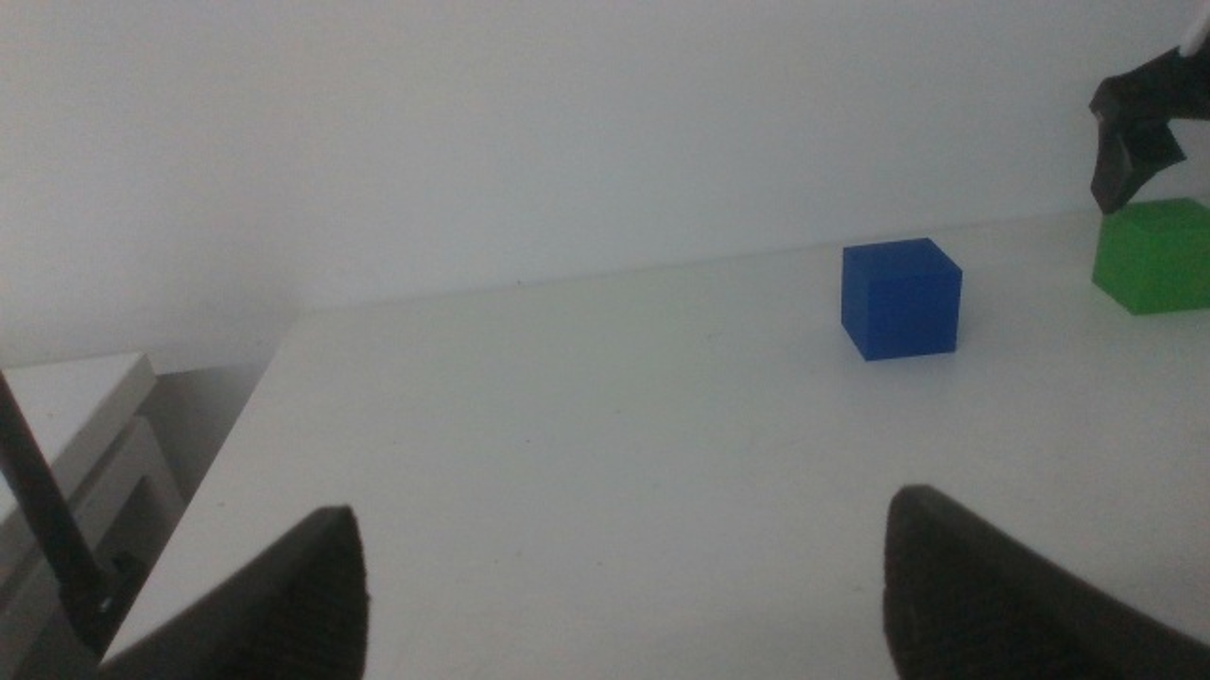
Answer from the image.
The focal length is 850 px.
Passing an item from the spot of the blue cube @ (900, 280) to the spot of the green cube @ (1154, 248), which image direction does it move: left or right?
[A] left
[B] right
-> B
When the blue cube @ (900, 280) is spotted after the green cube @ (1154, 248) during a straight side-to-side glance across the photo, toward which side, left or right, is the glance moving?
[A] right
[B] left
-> B
